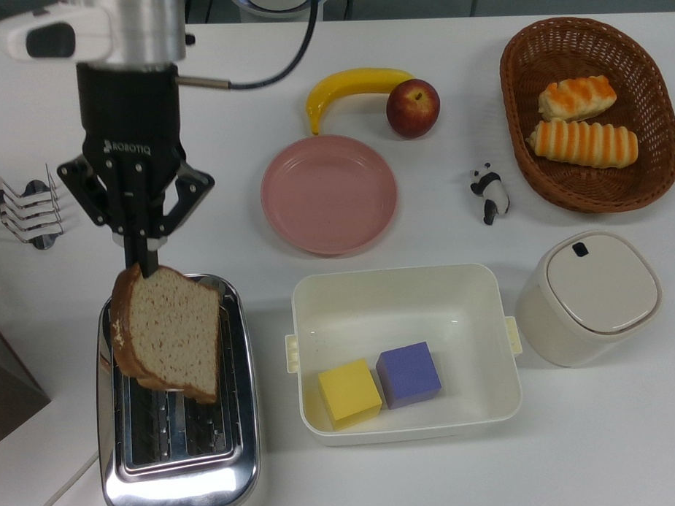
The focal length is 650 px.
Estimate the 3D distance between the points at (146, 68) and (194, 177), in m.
0.089
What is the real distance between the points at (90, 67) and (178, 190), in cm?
11.4
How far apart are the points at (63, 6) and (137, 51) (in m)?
0.053
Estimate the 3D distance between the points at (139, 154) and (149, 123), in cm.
3.6
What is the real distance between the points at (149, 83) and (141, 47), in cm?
2.8
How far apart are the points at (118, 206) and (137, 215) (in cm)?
1.7
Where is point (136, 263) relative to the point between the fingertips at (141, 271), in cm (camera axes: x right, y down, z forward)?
-0.3, -0.8, -0.6
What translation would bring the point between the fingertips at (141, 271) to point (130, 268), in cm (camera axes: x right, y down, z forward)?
-0.7, -0.3, -1.2
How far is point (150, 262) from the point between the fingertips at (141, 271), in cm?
2.0
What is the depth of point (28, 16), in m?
0.433
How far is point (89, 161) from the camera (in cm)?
52.7
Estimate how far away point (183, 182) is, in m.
0.522
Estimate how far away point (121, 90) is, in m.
0.470
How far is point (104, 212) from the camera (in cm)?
54.4
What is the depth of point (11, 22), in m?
0.429
